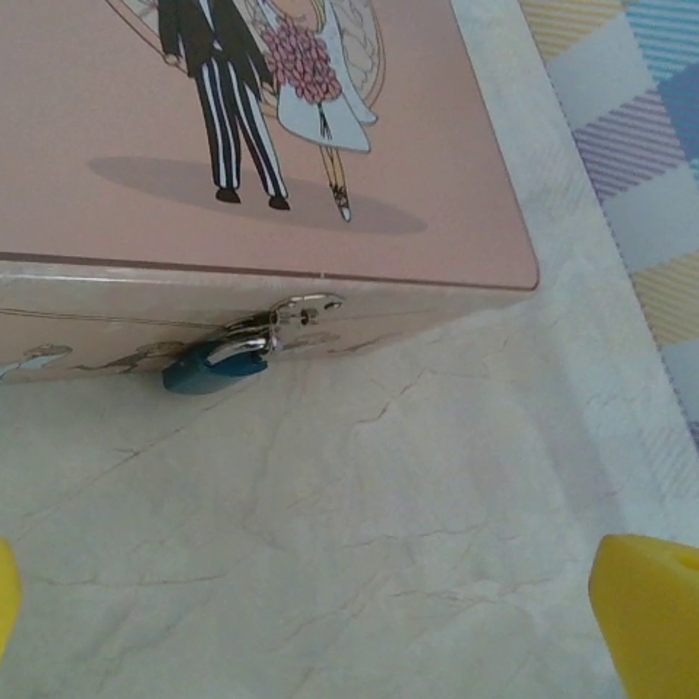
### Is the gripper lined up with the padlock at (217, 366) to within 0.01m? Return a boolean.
False

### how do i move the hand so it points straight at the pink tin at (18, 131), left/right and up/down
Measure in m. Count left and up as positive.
(0.048, 0.064)

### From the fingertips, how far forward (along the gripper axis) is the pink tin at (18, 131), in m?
0.035

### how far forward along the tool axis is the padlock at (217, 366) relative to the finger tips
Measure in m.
0.079

